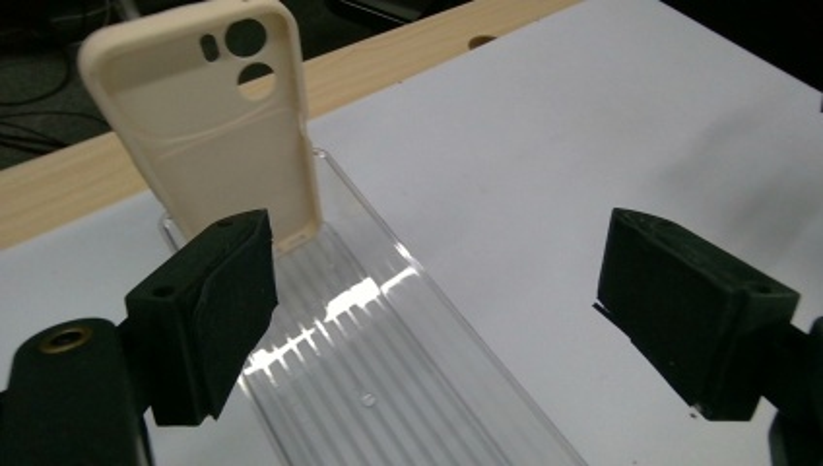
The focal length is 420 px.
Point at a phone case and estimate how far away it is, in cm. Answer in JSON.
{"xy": [206, 117], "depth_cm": 18.9}
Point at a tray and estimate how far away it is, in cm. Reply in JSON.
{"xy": [389, 329], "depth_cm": 27.3}
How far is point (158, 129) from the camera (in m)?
0.178
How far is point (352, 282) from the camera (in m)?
0.287
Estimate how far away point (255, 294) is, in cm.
8.9
